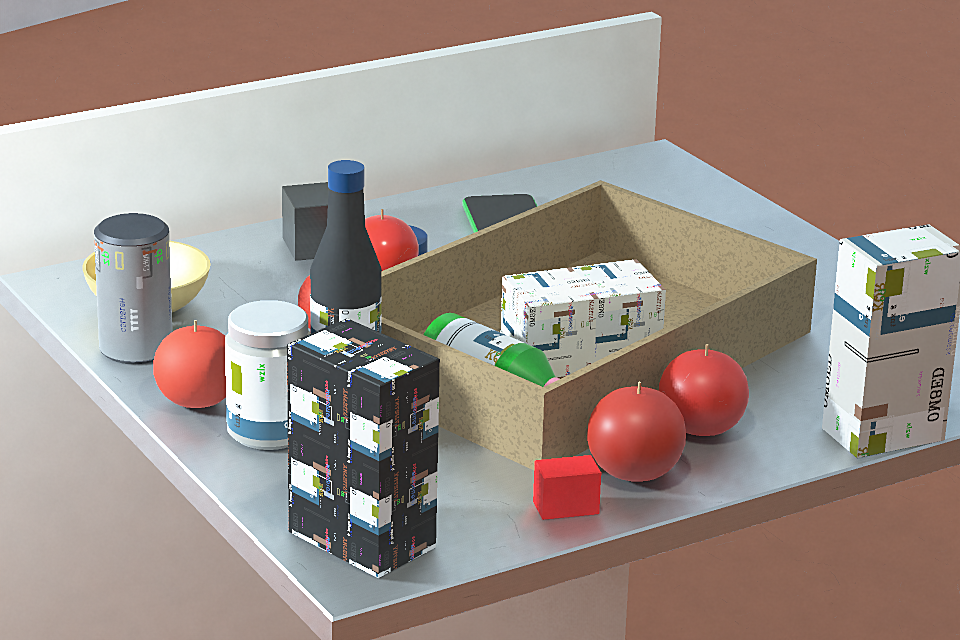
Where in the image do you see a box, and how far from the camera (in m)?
[362, 446], 1.898 m

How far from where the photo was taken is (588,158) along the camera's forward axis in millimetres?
2717

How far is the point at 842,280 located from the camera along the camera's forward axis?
6.894 feet

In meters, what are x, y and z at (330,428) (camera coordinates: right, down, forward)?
(-0.114, 0.083, 1.917)

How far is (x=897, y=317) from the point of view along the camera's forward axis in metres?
2.080

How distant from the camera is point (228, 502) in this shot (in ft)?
6.674

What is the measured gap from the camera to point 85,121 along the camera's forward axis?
2.437 meters

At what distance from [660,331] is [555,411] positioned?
145 millimetres

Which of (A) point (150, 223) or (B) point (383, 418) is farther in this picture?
(A) point (150, 223)

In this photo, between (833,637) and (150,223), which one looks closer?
(150,223)

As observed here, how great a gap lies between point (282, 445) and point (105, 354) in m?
0.235

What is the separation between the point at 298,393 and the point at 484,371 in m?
0.221

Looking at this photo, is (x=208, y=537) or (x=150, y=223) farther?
(x=208, y=537)

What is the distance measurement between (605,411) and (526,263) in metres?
0.380

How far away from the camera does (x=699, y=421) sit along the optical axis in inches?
83.53

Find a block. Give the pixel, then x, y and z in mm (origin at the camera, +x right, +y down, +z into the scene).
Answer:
[567, 487], at (70, 134, 2013)

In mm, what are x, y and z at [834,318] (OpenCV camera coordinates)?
(299, -1, 2123)

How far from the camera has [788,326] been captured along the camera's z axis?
2.311 meters

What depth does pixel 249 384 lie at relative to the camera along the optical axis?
6.837 ft
